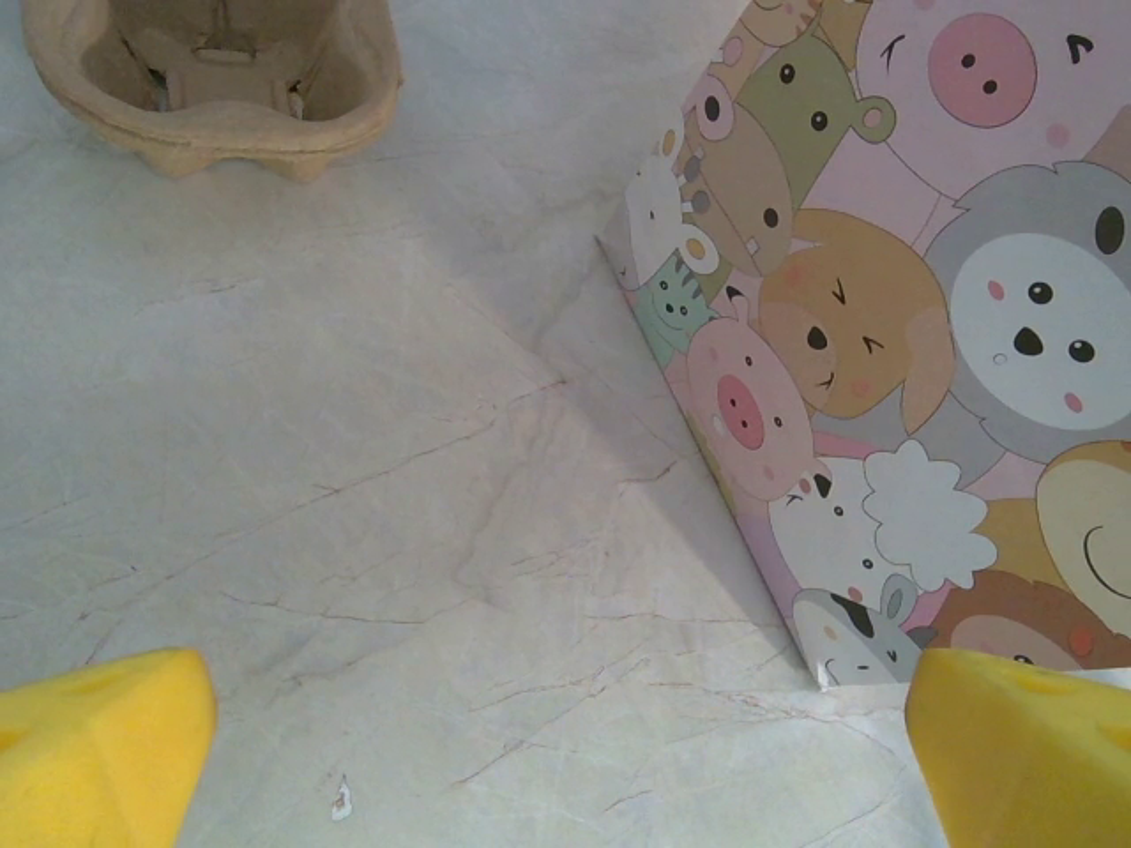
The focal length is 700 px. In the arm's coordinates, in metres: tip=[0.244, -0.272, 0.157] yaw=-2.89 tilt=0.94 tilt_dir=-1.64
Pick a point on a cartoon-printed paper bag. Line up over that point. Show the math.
Cartoon-printed paper bag: pixel (866, 246)
Spot straight below the gripper: (379, 714)
Error right in the picture: about 0.097 m
Error up in the picture: about 0.113 m
Picture right, in the arm's axes = (cos(yaw), sin(yaw)) = (cos(-2.89), sin(-2.89)) = (-0.969, -0.249)
Picture up, in the arm's axes = (-sin(yaw), cos(yaw)) = (0.249, -0.969)
Move = error right * picture right + error up * picture up = 0.097 * (-0.969, -0.249) + 0.113 * (0.249, -0.969) = (-0.066, -0.134) m
Goal = tip + move = (0.244, -0.272) + (-0.066, -0.134) = (0.178, -0.406) m
Distance to move = sqrt((-0.066)^2 + (-0.134)^2) = 0.149 m
Already lined up (within 0.02 m)? 0.149 >= 0.02, so no
